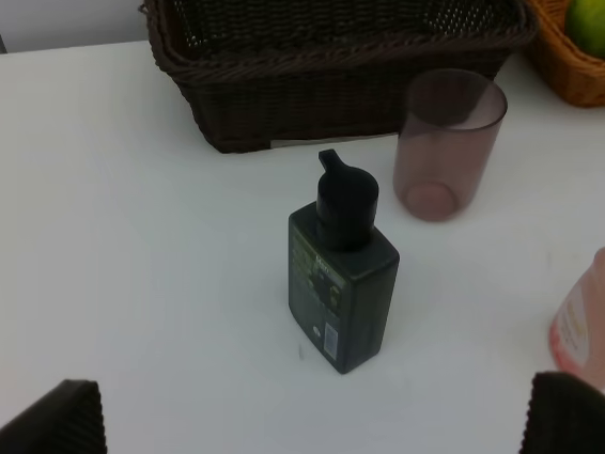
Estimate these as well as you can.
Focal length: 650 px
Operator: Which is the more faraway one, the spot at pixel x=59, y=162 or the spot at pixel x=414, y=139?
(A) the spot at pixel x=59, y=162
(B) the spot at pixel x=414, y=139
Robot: (A)
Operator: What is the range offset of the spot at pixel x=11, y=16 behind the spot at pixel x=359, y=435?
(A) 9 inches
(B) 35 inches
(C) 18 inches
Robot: (A)
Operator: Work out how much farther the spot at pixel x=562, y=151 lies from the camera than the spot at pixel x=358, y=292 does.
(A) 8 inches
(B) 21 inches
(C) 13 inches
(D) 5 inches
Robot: (A)
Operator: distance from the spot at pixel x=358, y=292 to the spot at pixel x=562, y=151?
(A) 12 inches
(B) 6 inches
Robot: (A)
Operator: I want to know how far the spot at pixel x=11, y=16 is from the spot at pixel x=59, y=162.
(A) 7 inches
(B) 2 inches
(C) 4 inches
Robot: (A)
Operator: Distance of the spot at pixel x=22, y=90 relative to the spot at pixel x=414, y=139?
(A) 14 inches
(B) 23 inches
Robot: (A)
